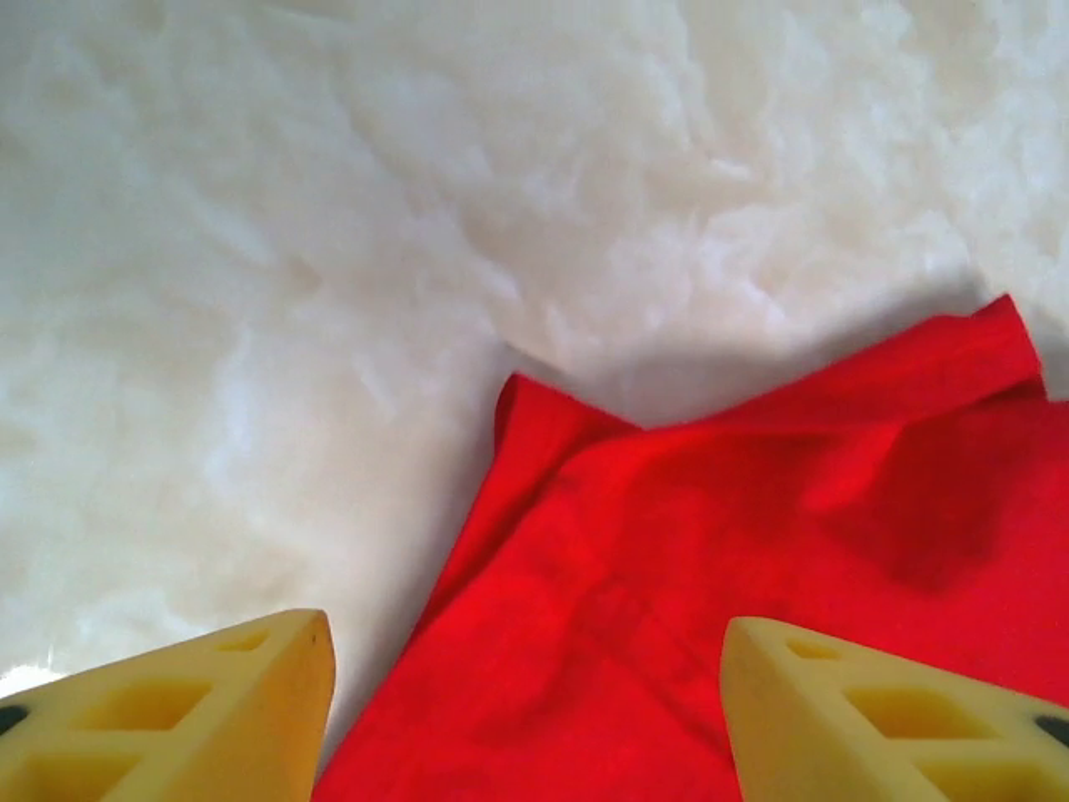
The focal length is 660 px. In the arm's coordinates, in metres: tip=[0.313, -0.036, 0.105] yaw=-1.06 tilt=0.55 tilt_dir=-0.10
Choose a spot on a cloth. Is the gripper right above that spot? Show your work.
Cloth: at (877, 505)
Where the gripper would land: (414, 526)
Gap right in the picture ≈ 0.139 m
Gap up in the picture ≈ 0.004 m
Picture right, in the arm's axes = (cos(yaw), sin(yaw)) = (cos(-1.06), sin(-1.06)) = (0.489, -0.872)
Picture up, in the arm's axes = (-sin(yaw), cos(yaw)) = (0.872, 0.489)
Move = gap right × picture right + gap up × picture up = 0.139 × (0.489, -0.872) + 0.004 × (0.872, 0.489) = (0.071, -0.119) m
Goal = tip + move = (0.313, -0.036) + (0.071, -0.119) = (0.384, -0.155) m
Length of the move = √(0.071² + (-0.119)²) = 0.139 m
Lined up (within 0.02 m)? 0.139 ≥ 0.02, so no
